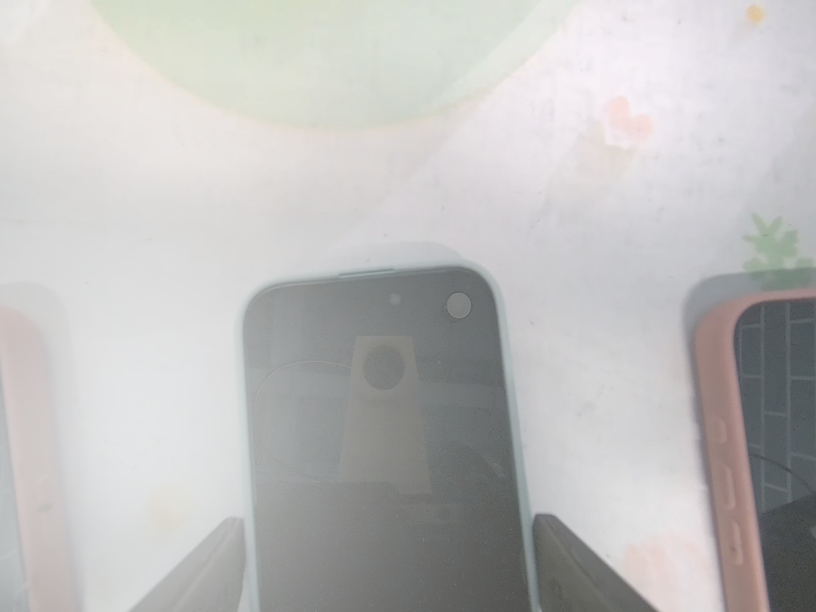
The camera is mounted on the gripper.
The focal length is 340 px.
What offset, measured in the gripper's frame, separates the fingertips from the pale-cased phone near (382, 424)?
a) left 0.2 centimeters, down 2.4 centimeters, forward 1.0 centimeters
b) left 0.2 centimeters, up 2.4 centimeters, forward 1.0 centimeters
b)
